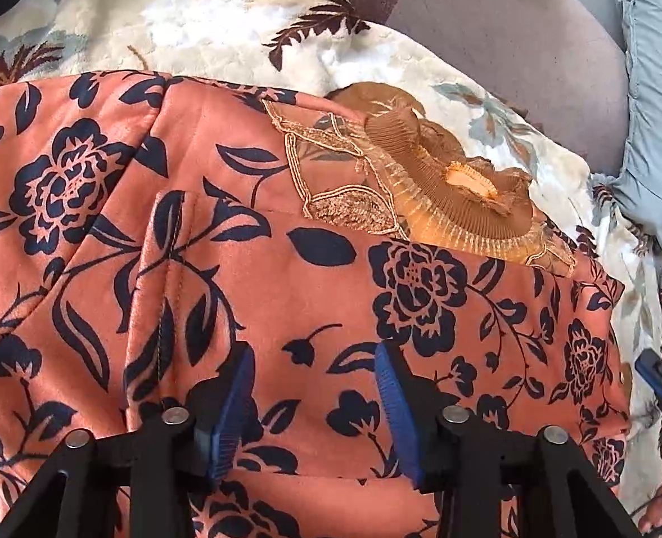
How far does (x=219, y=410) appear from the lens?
7.9 cm

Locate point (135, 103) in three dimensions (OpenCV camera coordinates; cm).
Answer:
(-10.9, -9.3, 15.6)

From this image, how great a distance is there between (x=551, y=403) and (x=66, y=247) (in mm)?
325

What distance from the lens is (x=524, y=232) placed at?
0.828ft

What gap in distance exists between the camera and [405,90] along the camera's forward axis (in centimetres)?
30.0

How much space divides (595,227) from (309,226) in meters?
0.427

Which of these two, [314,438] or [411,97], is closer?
[314,438]

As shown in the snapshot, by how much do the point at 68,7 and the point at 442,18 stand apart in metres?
0.432

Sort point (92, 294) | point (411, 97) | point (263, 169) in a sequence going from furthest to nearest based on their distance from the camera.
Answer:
point (411, 97) > point (263, 169) > point (92, 294)

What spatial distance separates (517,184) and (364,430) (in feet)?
0.780

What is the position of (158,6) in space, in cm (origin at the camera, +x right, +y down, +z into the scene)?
(-14.7, -22.9, 21.0)

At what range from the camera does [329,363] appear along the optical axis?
16.1 centimetres

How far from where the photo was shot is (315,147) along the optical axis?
194 millimetres

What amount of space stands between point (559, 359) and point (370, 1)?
0.444 m

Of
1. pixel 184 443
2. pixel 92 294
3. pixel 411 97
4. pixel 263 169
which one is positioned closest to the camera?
pixel 184 443

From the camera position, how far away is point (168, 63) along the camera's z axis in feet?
0.651

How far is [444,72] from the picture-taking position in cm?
33.7

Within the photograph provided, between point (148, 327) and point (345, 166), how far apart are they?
0.455 feet

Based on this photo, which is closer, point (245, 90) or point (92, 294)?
point (92, 294)

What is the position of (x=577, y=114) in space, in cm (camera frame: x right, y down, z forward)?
(42.4, -25.6, 43.6)

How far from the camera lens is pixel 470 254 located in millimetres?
221

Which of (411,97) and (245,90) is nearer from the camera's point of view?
(245,90)

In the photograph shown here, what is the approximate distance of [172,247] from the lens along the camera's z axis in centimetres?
14.5
